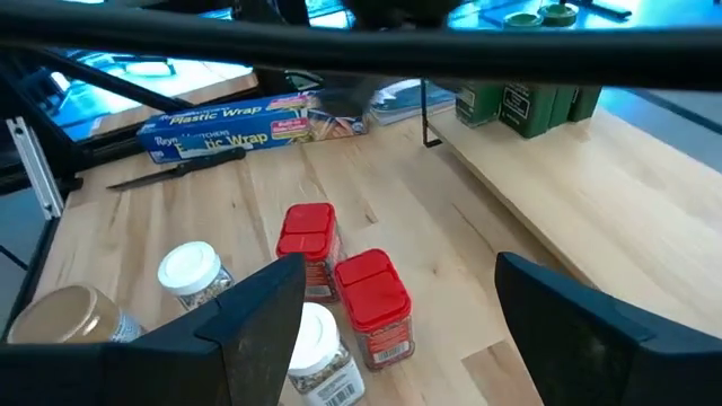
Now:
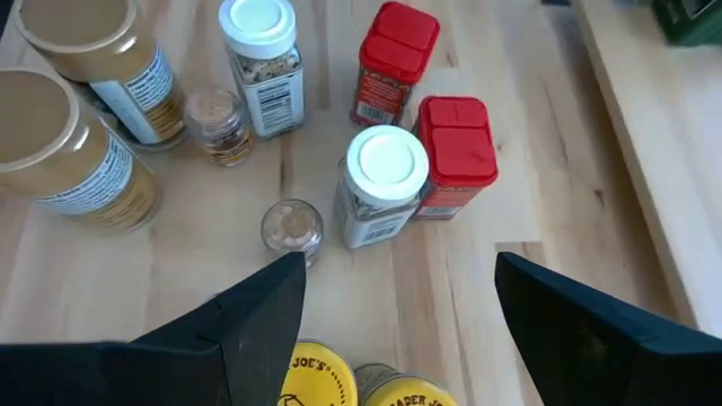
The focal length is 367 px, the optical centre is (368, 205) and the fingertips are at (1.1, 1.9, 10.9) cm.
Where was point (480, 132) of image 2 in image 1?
[385, 274]
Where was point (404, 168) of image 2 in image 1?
[316, 334]
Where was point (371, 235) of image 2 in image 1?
[333, 401]
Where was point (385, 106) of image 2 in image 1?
[316, 282]
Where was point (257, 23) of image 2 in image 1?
[186, 268]
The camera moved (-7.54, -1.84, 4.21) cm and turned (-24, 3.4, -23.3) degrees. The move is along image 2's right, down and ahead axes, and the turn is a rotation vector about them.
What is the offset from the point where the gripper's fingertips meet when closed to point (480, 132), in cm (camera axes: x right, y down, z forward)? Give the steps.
Same point in image 1: (385, 274)
Lens distortion: small
Without the rotation = (385, 274) rotated by (24, -3.4, 23.3) degrees = (366, 119)
Parallax in x = 366 - 480 = -114 px
Pixels from centre = 366 - 368 = -2 px
Depth = (focal length × move right - pixels from centre × move ahead) / parallax = (367 × (-7.54) - (-2) × 4.21) / (-114) = (-2767.18 - (-8.42)) / (-114) = -2758.76 / (-114) = 24.2 cm
Right of the camera = (x - centre x) × depth / focal length = (480 - 368) × 24.2 / 367 = 7.4 cm
Down from the camera = (y - centre y) × depth / focal length = (132 - 205) × 24.2 / 367 = -4.8 cm
From the fingertips = (right, down, depth) - fingertips = (7.4, -4.8, 24.2) - (1.1, 1.9, 10.9) = (6.3, -6.7, 13.3) cm
Would the fingertips close on that exact spot? no
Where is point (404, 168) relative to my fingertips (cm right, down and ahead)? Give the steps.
Same point in image 1: (316, 334)
Lens distortion: small
Without the rotation = (316, 334) rotated by (24, -3.4, 23.3) degrees = (281, 146)
Parallax in x = 281 - 404 = -123 px
Pixels from centre = 281 - 368 = -87 px
Depth = (focal length × move right - pixels from centre × move ahead) / parallax = (367 × (-7.54) - (-87) × 4.21) / (-123) = (-2767.18 - (-366.27)) / (-123) = -2400.91 / (-123) = 19.5 cm
Right of the camera = (x - centre x) × depth / focal length = (404 - 368) × 19.5 / 367 = 1.9 cm
Down from the camera = (y - centre y) × depth / focal length = (168 - 205) × 19.5 / 367 = -2.0 cm
From the fingertips = (right, down, depth) - fingertips = (1.9, -2.0, 19.5) - (1.1, 1.9, 10.9) = (0.8, -3.9, 8.6) cm
Would the fingertips close on that exact spot? no
